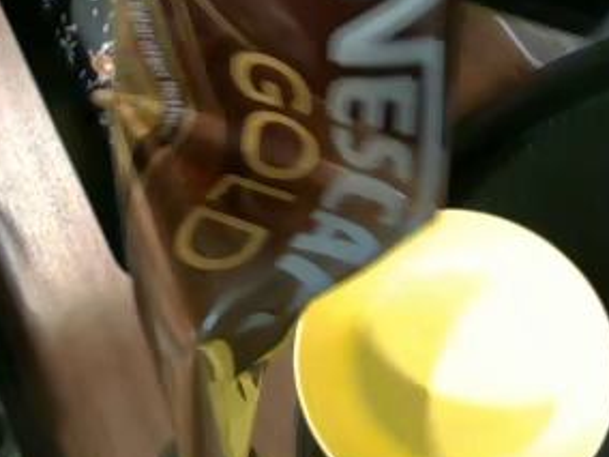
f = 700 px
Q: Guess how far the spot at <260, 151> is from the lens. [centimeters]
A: The spot at <260, 151> sits about 7.2 cm away.
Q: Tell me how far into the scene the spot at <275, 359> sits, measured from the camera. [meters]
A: It's about 0.357 m away.
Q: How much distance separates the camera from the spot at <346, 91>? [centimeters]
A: 7.1 cm or so.
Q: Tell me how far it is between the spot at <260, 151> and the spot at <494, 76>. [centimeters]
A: Straight line: 29.9 cm.
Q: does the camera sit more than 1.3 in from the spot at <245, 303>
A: yes
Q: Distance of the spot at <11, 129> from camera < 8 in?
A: no
